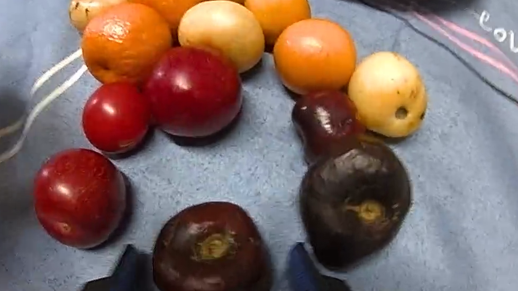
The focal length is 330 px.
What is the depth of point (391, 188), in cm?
10.2
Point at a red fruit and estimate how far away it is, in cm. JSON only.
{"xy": [77, 191], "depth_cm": 10.9}
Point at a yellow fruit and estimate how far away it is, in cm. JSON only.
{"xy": [385, 91], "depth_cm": 11.8}
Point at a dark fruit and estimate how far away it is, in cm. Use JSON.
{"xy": [209, 256], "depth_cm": 10.5}
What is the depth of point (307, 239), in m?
0.123
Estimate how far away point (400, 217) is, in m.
0.105
